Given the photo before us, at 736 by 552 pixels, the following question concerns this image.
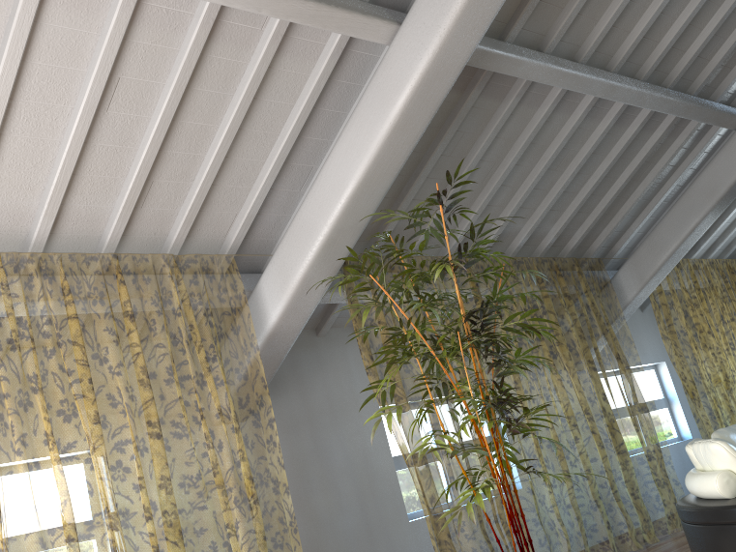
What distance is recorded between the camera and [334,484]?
21.0 feet

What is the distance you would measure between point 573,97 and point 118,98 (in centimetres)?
356

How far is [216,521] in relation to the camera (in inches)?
360

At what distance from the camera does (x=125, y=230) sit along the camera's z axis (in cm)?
495

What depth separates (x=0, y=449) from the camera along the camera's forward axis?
32.0 feet

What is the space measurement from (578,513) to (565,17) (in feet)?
29.8

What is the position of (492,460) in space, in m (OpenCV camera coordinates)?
(0.64, 0.95, 4.46)

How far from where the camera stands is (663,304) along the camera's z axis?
61.2ft

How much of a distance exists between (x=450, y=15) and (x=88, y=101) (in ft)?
6.04

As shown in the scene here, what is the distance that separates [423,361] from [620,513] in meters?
6.48

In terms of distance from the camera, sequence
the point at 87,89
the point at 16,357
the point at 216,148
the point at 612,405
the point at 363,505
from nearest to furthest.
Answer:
1. the point at 87,89
2. the point at 216,148
3. the point at 363,505
4. the point at 16,357
5. the point at 612,405

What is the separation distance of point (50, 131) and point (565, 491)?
7.76 meters

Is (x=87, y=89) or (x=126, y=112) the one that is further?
(x=126, y=112)

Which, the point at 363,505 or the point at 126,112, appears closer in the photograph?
the point at 126,112

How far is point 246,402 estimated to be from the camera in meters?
10.1

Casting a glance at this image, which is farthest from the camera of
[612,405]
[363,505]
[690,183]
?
[612,405]

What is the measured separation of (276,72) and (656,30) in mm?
3210

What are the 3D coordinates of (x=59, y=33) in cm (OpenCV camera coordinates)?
(-141, -111, 386)

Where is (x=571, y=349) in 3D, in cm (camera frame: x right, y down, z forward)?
(278, 101, 1184)

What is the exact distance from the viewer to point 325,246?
16.7 feet

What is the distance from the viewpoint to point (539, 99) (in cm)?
623

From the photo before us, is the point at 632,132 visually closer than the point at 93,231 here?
No

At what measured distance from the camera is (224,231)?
214 inches
